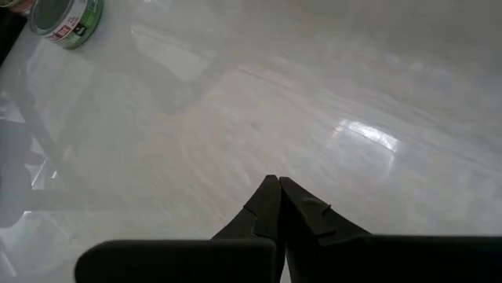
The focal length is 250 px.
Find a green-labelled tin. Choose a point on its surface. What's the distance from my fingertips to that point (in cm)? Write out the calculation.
Where the fingertips would meet: pixel (278, 185), depth ≈ 10.9 cm
Green-labelled tin: pixel (63, 19), depth ≈ 28.4 cm
Ahead = object depth − fingertip depth = 28.4 − 10.9 = 17.5 cm
Right of the fingertips ≈ -22.6 cm
Down from the fingertips ≈ -15.8 cm
Straight-line distance = √(ahead² + right² + down²) = √(17.5² + (-22.6)² + (-15.8)²) = 32.7 cm
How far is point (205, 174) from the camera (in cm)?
19.5
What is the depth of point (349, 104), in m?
0.163
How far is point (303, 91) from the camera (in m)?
0.178
